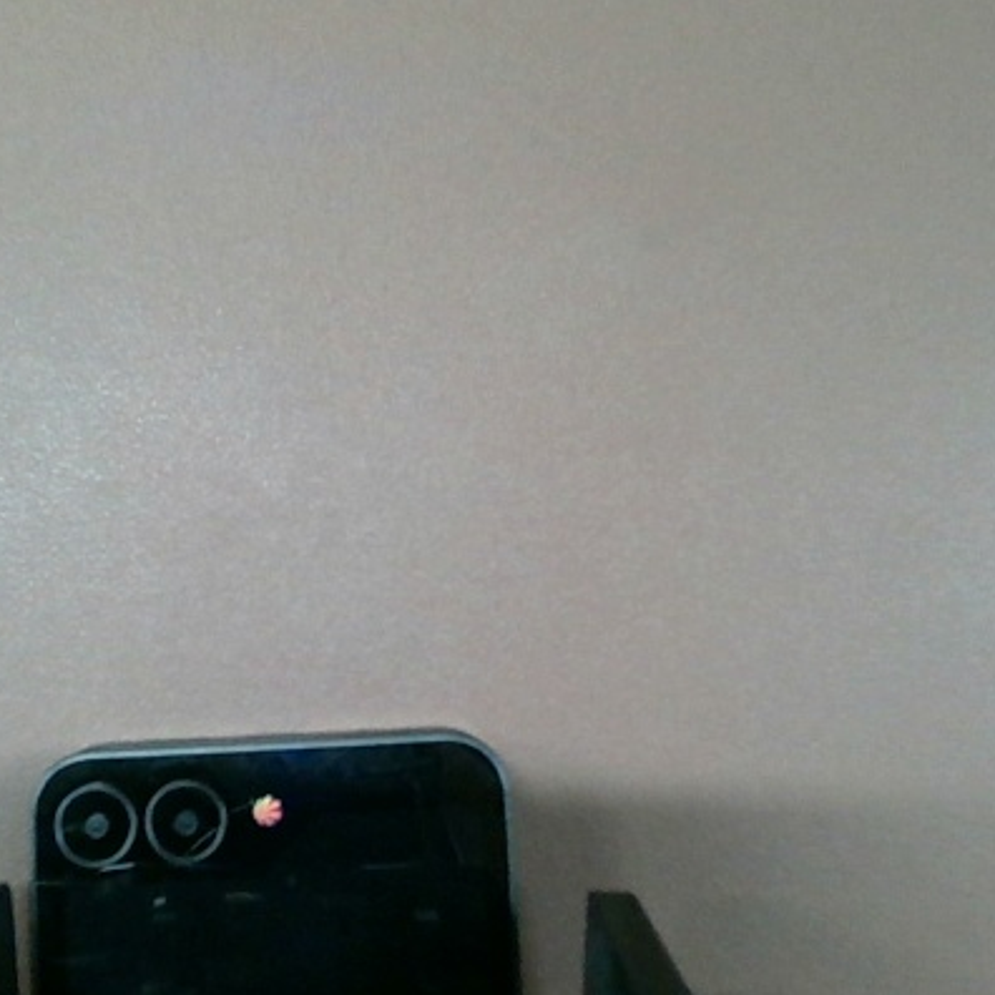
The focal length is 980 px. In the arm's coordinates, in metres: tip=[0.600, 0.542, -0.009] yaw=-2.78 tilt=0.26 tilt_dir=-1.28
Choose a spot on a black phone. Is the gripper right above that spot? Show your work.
Black phone: pixel (275, 920)
Where the gripper would land: (308, 915)
Offset right in the picture ≈ -0.005 m
Offset up in the picture ≈ 0.003 m
Picture right, in the arm's axes = (cos(yaw), sin(yaw)) = (cos(-2.78), sin(-2.78)) = (-0.935, -0.354)
Picture up, in the arm's axes = (-sin(yaw), cos(yaw)) = (0.354, -0.935)
Move = offset right * picture right + offset up * picture up = -0.005 * (-0.935, -0.354) + 0.003 * (0.354, -0.935) = (0.006, -0.001) m
New position = tip + move = (0.600, 0.542) + (0.006, -0.001) = (0.606, 0.541) m
Length of the move = sqrt(0.006^2 + (-0.001)^2) = 0.006 m
Lined up (within 0.02 m)? 0.006 < 0.02, so yes
